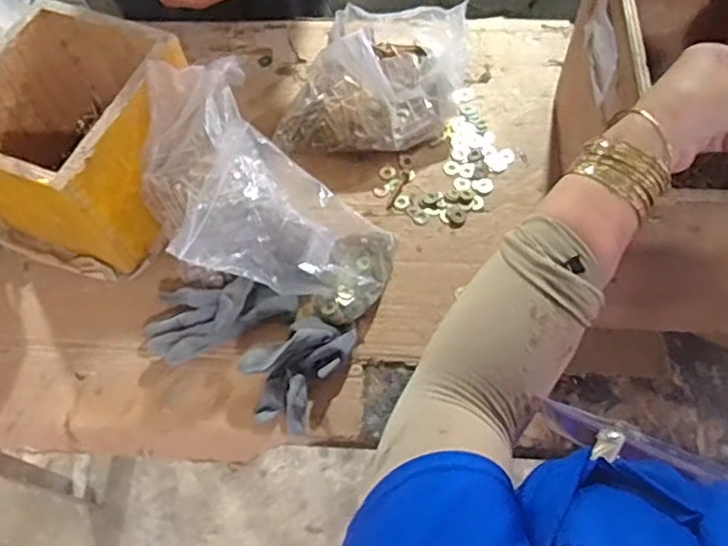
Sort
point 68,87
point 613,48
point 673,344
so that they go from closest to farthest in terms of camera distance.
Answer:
point 613,48 → point 673,344 → point 68,87

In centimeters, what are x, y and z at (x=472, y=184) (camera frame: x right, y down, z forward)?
(13.2, -10.7, 77.7)

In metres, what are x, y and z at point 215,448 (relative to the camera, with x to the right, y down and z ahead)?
(-0.154, 0.181, 0.665)

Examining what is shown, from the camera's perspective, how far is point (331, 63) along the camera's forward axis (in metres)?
0.81

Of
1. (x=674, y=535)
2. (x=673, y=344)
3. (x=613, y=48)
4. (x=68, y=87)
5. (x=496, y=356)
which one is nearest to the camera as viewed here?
(x=674, y=535)

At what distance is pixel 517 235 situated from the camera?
386 millimetres

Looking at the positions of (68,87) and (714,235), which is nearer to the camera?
(714,235)

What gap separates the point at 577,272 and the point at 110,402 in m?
0.51

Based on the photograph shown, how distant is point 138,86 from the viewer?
0.65 metres

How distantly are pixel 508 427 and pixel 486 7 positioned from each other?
210.1cm

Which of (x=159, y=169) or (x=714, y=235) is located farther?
(x=159, y=169)

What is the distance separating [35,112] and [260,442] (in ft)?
1.51

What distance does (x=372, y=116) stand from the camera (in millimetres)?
775

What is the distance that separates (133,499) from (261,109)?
3.284 ft

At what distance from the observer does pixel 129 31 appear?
69.0 cm

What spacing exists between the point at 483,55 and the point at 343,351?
0.47 meters

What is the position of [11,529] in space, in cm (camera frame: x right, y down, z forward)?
(-78.8, 57.3, 143.8)

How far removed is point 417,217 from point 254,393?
0.28 m

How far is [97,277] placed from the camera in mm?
738

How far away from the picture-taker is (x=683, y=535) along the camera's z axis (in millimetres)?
252

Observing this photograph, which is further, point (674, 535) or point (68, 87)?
point (68, 87)

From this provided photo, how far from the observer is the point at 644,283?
0.59m

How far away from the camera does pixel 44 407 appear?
677 mm
